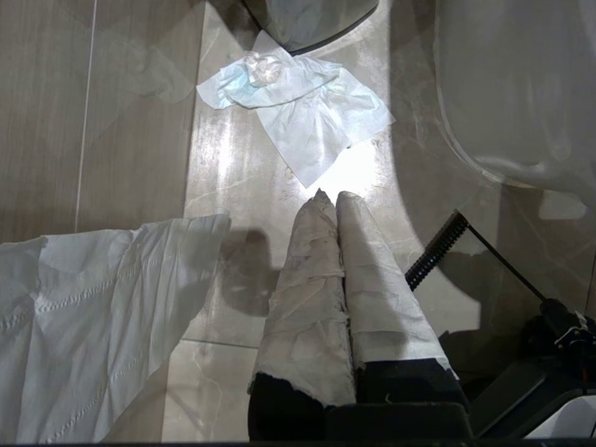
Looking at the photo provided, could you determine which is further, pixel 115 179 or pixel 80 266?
pixel 115 179

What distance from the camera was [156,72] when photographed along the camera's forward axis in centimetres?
43.7

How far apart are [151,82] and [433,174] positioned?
0.405m

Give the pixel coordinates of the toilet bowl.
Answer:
(549, 93)

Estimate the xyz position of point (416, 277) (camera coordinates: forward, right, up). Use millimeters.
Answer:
(599, 176, -81)

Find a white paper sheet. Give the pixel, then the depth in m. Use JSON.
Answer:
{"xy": [20, 323], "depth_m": 0.116}

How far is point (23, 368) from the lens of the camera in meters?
0.121

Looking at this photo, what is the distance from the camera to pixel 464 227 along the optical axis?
23.54 inches

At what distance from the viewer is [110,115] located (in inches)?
13.74

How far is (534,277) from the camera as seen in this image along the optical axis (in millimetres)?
603

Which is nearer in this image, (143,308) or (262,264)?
(143,308)

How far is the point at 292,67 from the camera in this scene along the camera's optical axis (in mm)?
566

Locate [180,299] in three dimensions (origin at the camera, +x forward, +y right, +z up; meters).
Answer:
(0.285, -0.086, -0.055)

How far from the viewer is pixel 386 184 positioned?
59.6 centimetres

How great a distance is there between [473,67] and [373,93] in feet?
0.471

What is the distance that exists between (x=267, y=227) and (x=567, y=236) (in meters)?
0.456

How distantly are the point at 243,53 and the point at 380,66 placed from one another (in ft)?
0.664

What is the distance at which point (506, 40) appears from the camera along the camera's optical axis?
0.406 metres

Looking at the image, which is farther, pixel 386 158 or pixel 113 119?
pixel 386 158
